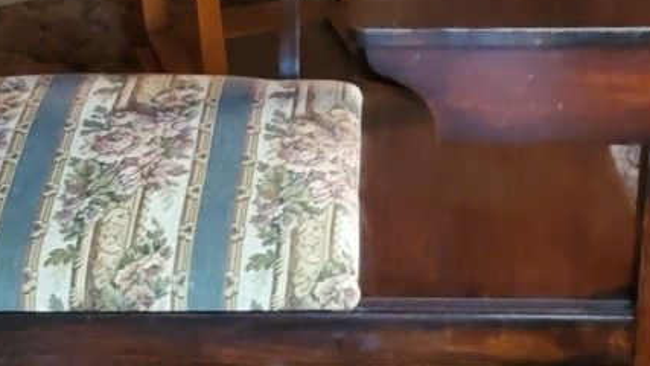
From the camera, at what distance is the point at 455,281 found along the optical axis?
4.27 feet

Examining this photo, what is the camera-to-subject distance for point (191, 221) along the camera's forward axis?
1.26 metres

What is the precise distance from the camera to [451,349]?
4.19 ft

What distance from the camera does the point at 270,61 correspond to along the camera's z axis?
7.10 feet

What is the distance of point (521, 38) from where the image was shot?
111 centimetres

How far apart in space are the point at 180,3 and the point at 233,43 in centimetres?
33

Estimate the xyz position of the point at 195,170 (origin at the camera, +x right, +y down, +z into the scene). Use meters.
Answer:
(-0.11, -0.01, 1.30)

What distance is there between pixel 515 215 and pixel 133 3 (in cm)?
127

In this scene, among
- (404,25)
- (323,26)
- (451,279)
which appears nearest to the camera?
(404,25)

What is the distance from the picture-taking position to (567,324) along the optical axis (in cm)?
127

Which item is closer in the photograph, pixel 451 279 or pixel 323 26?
pixel 451 279

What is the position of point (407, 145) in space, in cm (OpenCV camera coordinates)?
(8, -4, 150)

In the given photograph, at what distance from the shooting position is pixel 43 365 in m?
1.27

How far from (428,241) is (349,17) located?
0.97 ft

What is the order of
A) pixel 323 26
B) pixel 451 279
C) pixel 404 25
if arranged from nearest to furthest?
pixel 404 25
pixel 451 279
pixel 323 26

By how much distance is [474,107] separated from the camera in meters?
1.16

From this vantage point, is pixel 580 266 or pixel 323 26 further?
pixel 323 26

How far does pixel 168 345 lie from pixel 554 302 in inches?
12.4

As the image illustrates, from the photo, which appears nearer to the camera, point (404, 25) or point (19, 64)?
point (404, 25)

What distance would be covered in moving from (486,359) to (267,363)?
0.59ft

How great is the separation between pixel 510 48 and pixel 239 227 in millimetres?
276

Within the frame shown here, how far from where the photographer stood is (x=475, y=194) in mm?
1422

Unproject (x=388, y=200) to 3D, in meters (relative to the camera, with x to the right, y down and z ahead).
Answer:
(0.06, 0.02, 1.42)
